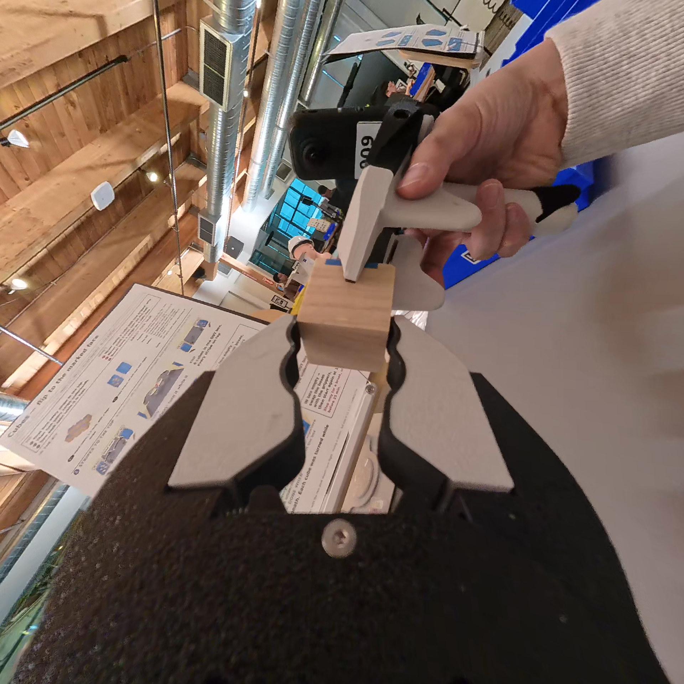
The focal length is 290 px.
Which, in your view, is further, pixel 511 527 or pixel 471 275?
pixel 471 275

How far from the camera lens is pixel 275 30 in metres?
4.290

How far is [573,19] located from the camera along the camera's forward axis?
6.72 inches

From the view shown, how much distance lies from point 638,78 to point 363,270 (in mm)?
198

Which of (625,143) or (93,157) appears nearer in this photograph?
(625,143)

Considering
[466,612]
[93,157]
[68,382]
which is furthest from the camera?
[93,157]

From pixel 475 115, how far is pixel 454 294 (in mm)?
365

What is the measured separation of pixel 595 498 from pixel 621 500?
0.015 meters

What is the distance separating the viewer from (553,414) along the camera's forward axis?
255 millimetres

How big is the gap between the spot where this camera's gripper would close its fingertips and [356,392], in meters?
0.251

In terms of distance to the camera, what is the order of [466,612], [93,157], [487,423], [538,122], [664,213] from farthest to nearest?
[93,157] → [664,213] → [538,122] → [487,423] → [466,612]

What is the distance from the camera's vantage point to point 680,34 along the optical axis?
149mm

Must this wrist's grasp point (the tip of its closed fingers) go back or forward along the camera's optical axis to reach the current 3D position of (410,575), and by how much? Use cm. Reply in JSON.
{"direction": "back", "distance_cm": 9.8}

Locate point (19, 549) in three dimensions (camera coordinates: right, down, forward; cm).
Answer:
(-489.5, 314.5, 435.0)

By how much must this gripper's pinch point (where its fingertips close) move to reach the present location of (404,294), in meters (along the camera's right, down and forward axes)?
(0.041, -0.020, 0.043)

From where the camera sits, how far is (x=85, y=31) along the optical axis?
2.055 meters

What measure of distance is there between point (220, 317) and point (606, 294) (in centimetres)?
47.1

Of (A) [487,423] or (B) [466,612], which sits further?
(A) [487,423]

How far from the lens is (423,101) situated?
337.8 cm

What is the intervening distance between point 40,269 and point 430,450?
4.748 m

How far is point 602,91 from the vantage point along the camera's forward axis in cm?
16.9

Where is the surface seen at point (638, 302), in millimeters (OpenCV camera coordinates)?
(247, -33, 239)

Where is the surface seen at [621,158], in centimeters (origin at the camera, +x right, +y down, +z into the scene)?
(31.9, -20.9, 32.7)

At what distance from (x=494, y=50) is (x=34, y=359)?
24.050 feet

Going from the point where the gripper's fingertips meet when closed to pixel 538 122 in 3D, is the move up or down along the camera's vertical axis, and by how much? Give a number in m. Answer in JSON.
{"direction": "up", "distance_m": 0.125}

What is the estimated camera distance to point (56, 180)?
9.089 ft

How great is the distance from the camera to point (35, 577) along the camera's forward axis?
181.02 inches
